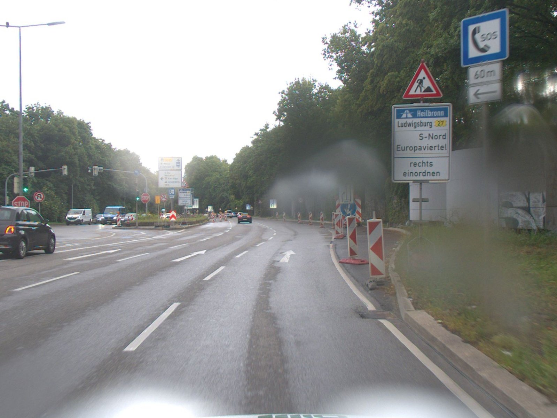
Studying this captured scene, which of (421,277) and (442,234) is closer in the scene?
(421,277)

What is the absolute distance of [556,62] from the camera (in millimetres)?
15421

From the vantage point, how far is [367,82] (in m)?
29.3

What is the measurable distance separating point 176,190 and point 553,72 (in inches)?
1555

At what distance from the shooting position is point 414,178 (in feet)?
40.5

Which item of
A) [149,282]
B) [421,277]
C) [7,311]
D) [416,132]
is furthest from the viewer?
[416,132]

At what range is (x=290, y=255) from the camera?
1777cm

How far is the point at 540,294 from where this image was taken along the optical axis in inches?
329

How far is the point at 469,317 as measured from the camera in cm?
686

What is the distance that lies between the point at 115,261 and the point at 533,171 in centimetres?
2134

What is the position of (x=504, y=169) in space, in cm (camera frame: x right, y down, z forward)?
(1153, -191, 2883)

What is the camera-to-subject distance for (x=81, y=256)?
17.1 m

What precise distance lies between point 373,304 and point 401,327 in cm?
153

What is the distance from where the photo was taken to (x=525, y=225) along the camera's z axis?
21182 millimetres

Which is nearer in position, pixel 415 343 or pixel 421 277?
pixel 415 343

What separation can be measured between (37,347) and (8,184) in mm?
65209

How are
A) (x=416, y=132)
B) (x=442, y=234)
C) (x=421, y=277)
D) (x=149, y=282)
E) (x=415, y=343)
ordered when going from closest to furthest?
(x=415, y=343), (x=421, y=277), (x=149, y=282), (x=416, y=132), (x=442, y=234)

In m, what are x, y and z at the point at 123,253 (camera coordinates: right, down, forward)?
(-5.11, 1.41, 18.49)

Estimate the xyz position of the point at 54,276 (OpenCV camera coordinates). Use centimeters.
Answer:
(-487, 139, 1220)

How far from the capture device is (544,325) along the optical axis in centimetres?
649

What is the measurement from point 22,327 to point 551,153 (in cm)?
2291

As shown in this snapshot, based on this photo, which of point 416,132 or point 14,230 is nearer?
point 416,132

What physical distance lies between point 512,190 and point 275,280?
20.7 m
